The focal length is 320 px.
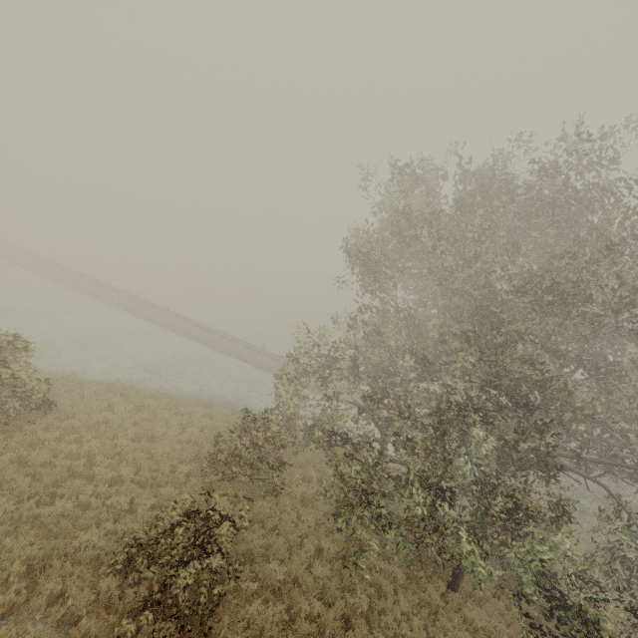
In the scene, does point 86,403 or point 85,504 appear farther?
point 86,403

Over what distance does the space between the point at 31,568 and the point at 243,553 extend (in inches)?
196

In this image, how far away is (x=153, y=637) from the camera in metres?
6.14

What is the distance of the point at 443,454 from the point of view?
9570mm

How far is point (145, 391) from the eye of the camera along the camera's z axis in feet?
52.2

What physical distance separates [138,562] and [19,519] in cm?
350

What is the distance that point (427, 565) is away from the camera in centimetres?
1220

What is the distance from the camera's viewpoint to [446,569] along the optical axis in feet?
38.5

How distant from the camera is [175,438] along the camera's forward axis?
13359 millimetres

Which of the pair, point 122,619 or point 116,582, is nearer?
point 122,619

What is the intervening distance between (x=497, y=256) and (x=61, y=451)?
14.7m

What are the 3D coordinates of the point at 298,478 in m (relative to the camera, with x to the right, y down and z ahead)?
(-0.91, 7.12, 14.20)

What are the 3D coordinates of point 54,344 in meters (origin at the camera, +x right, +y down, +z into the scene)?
(-15.36, 1.48, 18.52)

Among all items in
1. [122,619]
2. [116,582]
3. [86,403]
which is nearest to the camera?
[122,619]

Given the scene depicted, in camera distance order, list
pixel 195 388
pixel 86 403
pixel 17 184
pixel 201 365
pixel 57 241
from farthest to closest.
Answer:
pixel 17 184 → pixel 57 241 → pixel 201 365 → pixel 195 388 → pixel 86 403

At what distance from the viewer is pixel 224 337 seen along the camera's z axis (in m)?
33.1

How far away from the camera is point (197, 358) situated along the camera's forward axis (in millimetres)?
26422

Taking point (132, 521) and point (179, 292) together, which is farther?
point (179, 292)

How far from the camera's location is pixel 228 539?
25.4 ft

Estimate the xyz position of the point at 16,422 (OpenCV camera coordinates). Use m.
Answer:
(-10.03, 3.42, 10.58)

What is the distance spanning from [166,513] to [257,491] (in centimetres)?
553
